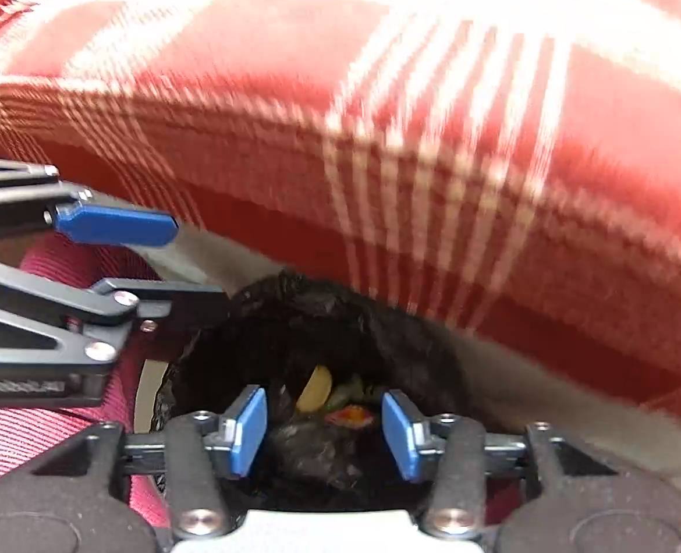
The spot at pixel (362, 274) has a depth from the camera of 26.2 centimeters.
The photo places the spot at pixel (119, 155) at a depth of 27.2 centimeters.
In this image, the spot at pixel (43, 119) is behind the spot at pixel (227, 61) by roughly 7.7 centimeters.
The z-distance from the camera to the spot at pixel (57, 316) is 10.5 centimeters.
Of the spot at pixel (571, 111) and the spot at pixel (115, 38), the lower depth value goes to the spot at pixel (571, 111).
